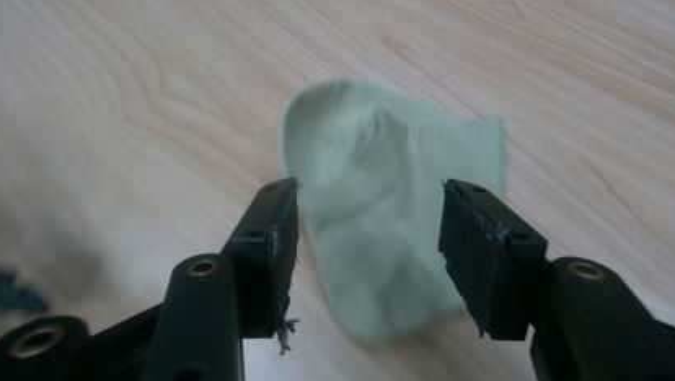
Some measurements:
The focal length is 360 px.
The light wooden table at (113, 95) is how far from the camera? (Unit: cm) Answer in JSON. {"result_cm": 21}
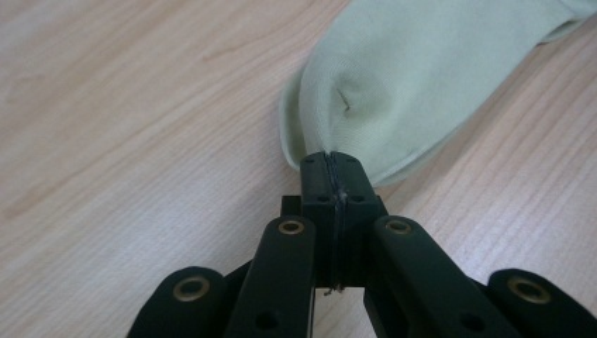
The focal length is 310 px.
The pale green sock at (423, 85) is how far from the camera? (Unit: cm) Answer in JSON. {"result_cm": 14}
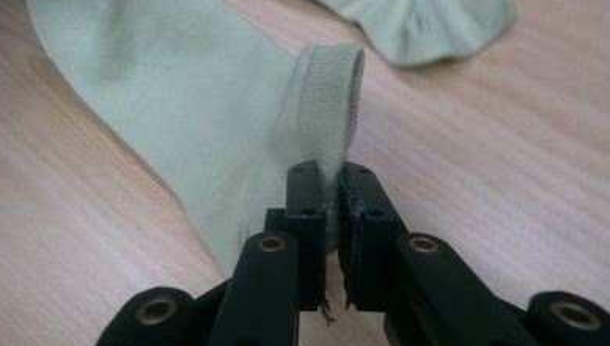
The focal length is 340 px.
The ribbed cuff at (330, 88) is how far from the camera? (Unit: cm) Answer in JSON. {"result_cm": 11}
